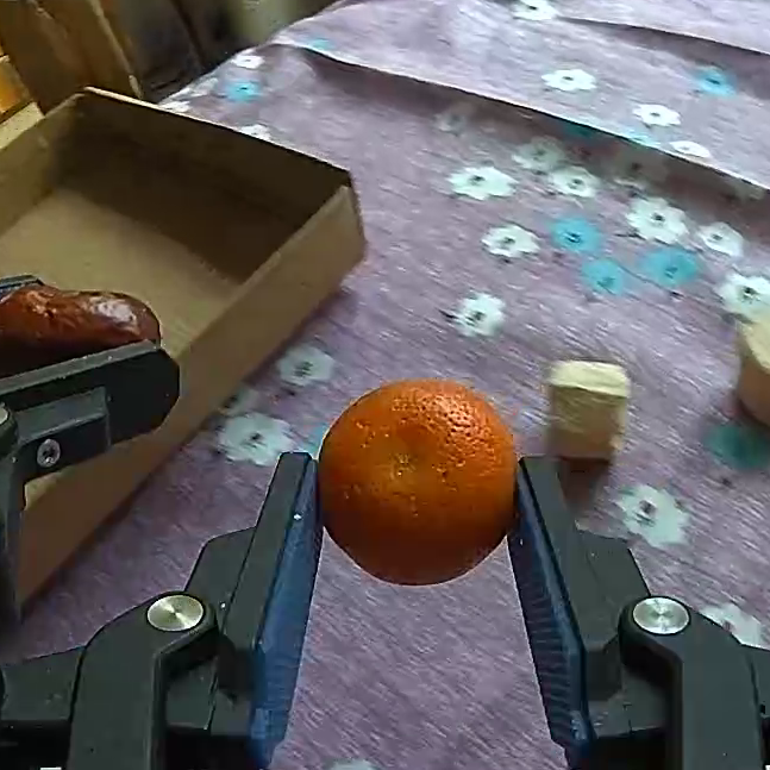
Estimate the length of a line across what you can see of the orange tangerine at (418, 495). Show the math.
Real size ≈ 3.5 cm
Edge pixels: (418, 379), (418, 587)
Apparent size = 587 − 379 = 208 px
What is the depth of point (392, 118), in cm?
37.0
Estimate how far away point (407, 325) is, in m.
0.27
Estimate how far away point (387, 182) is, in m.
0.33
